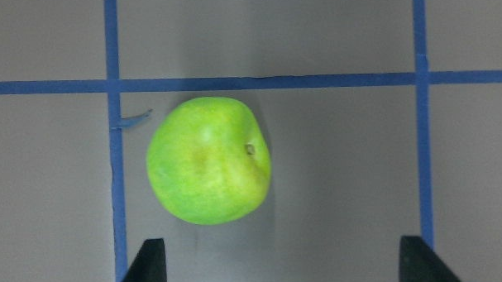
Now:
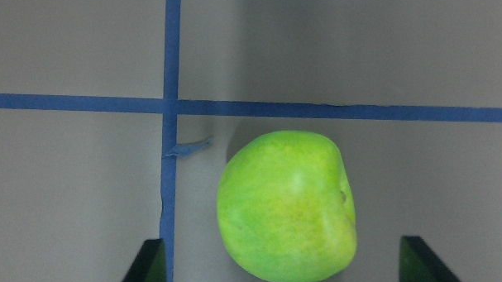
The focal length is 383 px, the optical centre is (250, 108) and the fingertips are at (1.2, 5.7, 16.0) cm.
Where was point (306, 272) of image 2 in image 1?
[216, 210]
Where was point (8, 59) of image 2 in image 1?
out of view
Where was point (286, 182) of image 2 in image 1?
[194, 133]
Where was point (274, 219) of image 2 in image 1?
[185, 165]
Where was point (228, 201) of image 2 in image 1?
[152, 155]
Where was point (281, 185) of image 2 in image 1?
[189, 136]
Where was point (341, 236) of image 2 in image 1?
[242, 177]
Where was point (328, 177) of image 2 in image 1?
[230, 129]
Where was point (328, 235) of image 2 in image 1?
[230, 175]
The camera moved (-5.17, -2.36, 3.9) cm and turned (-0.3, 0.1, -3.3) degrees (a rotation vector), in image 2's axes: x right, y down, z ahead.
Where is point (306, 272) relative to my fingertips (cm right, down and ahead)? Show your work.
Match in image 1: (216, 210)
Lens distortion: small
Corrected for the turn = (216, 210) rotated by (0.3, -0.1, 3.3) degrees = (210, 206)
Disparity in x = 210 − 306 = -96 px
Pixels from centre = 210 − 250 = -40 px
Depth = (focal length × move right − pixels from centre × move ahead) ÷ disparity = (383 × (-5.17) − (-40) × 3.9) ÷ (-96) = (-1980.11 − (-156)) ÷ (-96) = -1824.11 ÷ (-96) = 19.0 cm
Right of the camera = (x − centre x) × depth ÷ focal length = (306 − 250) × 19.0 ÷ 383 = 2.8 cm
Down from the camera = (y − centre y) × depth ÷ focal length = (272 − 108) × 19.0 ÷ 383 = 8.1 cm
Offset = (right, down, depth) − fingertips = (2.8, 8.1, 19.0) − (1.2, 5.7, 16.0) = (1.6, 2.4, 3.0) cm
Between the fingers? no
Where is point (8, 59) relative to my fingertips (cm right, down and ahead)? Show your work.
Match in image 1: out of view, so can't triangulate
Depth ≈ 25.6 cm
Right of the camera = (x − centre x) × depth ÷ focal length = (8 − 250) × 25.6 ÷ 383 = -16.2 cm
Down from the camera = (y − centre y) × depth ÷ focal length = (59 − 108) × 25.6 ÷ 383 = -3.3 cm
Offset = (right, down, depth) − fingertips = (-16.2, -3.3, 25.6) − (1.2, 5.7, 16.0) = (-17.4, -9.0, 9.6) cm
Between the fingers? no
